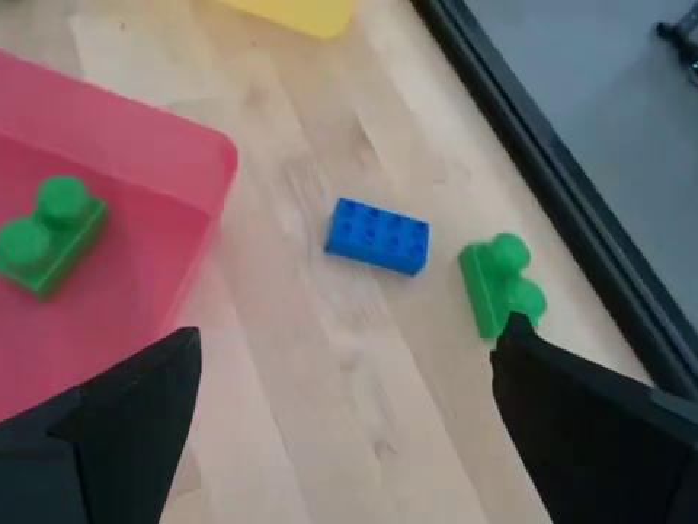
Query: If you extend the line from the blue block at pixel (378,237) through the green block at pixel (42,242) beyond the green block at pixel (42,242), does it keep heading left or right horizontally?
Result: left
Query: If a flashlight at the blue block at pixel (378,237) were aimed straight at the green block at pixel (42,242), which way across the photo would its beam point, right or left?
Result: left
